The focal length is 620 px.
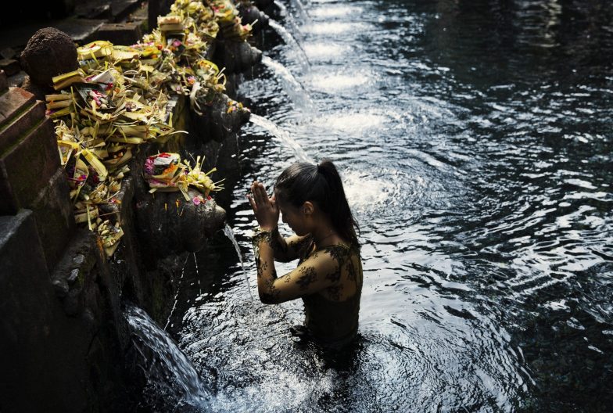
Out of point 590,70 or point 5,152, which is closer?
point 5,152

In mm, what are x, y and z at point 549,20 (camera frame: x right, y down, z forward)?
(5323, -4071, 13586)

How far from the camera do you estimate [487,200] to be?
6246 mm

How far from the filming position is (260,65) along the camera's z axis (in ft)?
37.2

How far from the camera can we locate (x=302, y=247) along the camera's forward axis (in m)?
4.01

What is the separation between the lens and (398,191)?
21.4 feet

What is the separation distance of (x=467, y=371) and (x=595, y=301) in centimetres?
138

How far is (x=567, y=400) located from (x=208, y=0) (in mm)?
6549

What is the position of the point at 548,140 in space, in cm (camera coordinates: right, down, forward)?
(296, -81, 759)

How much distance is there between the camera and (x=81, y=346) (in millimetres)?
3014

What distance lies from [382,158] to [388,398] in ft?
13.0

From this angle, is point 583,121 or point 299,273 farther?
point 583,121

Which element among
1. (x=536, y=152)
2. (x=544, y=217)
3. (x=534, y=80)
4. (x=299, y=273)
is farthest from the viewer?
(x=534, y=80)

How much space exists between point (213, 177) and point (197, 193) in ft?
10.2

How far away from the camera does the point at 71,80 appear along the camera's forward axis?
3744mm

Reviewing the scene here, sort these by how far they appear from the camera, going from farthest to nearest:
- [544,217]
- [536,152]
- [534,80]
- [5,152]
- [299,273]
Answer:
[534,80] > [536,152] > [544,217] > [299,273] > [5,152]

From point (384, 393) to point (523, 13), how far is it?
42.4 ft

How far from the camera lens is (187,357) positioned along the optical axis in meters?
3.95

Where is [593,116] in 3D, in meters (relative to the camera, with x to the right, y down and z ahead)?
(3.81, -1.19, 8.22)

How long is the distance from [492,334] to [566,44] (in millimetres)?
9082

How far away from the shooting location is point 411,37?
41.8 feet

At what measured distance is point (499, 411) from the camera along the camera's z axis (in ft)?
12.1

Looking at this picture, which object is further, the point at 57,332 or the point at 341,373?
the point at 341,373
